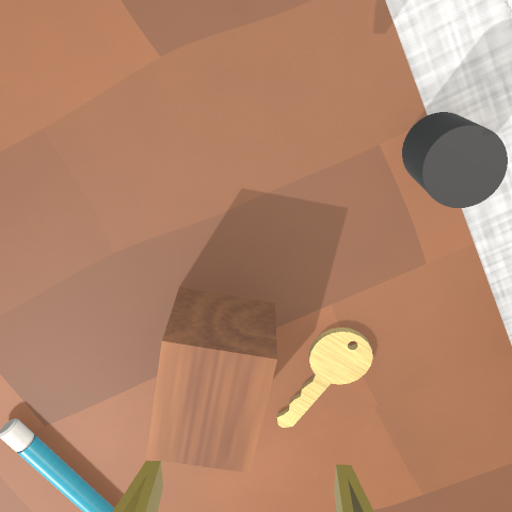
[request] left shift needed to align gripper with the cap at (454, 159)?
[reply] no
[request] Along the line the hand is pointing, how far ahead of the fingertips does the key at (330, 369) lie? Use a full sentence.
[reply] The key at (330, 369) lies ahead of the gripper tips, along the gripper axis, by 3.3 inches.
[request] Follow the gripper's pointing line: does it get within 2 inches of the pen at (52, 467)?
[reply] no
